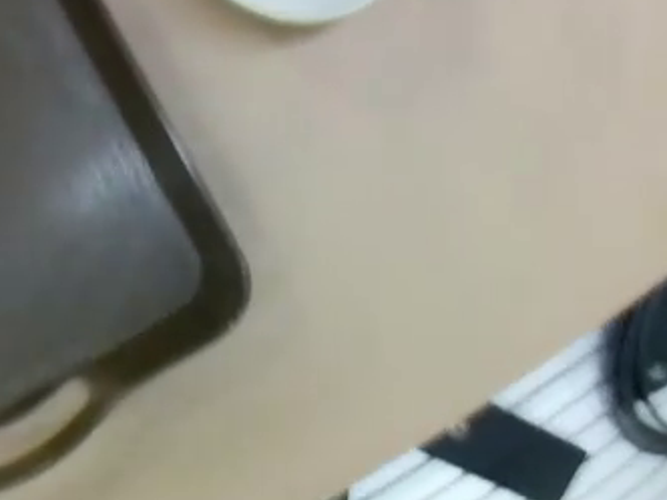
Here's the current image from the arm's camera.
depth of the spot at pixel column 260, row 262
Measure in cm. Roughly 38.5 centimeters.
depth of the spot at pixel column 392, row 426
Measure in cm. Roughly 42.0 centimeters.
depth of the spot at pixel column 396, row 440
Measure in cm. Roughly 42.1 centimeters.
